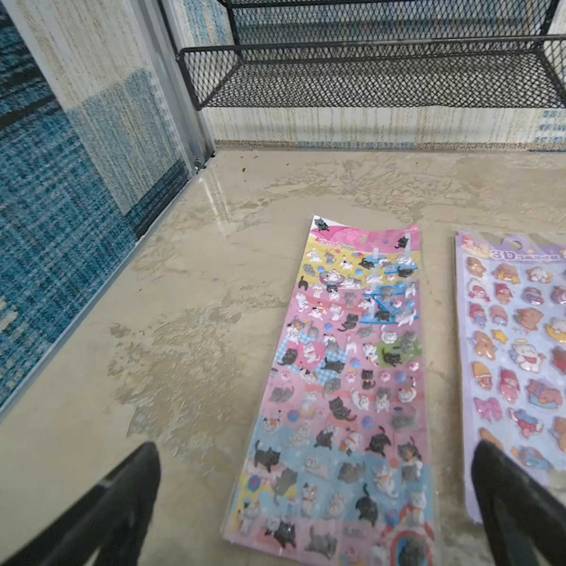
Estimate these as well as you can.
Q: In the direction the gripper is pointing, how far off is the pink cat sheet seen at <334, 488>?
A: about 0.03 metres
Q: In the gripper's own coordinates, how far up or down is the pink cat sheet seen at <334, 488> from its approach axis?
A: 0.07 metres down
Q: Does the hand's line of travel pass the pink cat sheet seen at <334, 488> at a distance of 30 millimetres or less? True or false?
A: false
